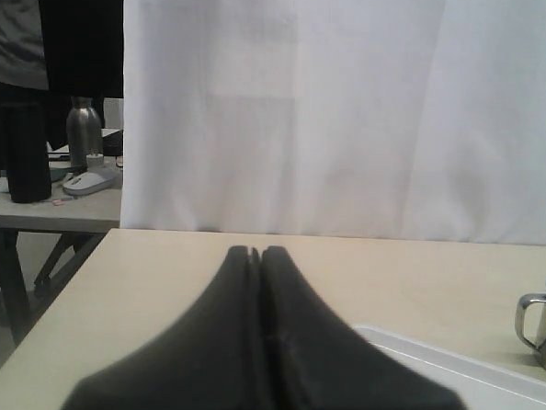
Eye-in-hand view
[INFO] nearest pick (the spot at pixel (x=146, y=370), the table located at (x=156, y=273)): the spot at pixel (x=146, y=370)
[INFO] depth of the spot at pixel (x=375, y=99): 63 centimetres
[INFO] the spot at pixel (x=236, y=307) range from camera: 8 centimetres
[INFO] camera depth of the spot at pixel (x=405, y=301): 56 centimetres
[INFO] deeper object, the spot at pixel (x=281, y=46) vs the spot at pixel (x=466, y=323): the spot at pixel (x=281, y=46)
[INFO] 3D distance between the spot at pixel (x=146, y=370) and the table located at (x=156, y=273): 56 centimetres
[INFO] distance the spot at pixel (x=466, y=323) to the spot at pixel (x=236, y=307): 51 centimetres
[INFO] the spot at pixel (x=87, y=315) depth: 51 centimetres
